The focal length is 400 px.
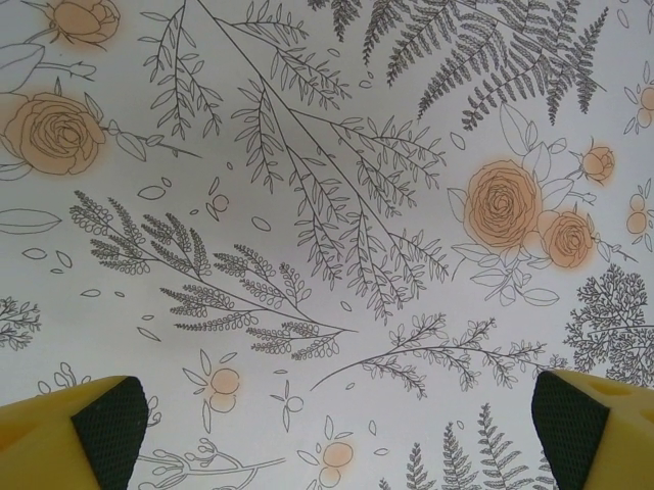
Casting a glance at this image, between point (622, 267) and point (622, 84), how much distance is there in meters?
0.090

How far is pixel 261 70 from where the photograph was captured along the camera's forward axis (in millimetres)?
146

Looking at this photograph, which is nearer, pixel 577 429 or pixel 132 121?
pixel 577 429

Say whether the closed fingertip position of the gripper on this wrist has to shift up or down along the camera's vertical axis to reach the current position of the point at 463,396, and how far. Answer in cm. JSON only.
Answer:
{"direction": "down", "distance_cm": 3.4}

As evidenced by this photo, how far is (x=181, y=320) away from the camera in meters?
0.146

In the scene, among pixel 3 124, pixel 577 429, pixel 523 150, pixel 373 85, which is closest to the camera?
pixel 577 429

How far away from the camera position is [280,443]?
15.9 centimetres

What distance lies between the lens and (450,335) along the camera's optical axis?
17.6cm

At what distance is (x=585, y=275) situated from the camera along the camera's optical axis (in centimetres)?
19.3

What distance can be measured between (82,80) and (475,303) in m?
0.175

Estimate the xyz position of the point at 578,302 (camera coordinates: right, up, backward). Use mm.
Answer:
(122, -28, -193)

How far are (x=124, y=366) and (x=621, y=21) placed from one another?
264 millimetres

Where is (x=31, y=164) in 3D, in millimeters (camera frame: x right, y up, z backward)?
(-99, 27, -130)

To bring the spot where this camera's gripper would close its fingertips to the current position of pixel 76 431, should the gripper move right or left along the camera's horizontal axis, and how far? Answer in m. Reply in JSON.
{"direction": "left", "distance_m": 0.047}

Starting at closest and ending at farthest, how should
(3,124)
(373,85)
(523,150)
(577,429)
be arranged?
1. (577,429)
2. (3,124)
3. (373,85)
4. (523,150)

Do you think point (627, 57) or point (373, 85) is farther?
point (627, 57)

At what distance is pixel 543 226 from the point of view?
0.605 ft

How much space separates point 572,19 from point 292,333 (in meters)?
0.188

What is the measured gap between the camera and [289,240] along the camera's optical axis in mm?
154

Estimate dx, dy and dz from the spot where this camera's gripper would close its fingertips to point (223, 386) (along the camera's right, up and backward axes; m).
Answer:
(-0.043, -0.019, -0.058)

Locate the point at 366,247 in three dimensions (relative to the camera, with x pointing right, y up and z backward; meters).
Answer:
(0.015, -0.001, -0.162)

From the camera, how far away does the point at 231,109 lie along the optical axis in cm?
14.5

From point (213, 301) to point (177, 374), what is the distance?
0.030 meters

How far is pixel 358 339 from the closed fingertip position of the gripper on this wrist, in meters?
0.072

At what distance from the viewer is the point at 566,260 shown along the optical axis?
189mm

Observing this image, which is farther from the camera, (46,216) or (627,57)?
(627,57)

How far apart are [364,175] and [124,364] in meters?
0.114
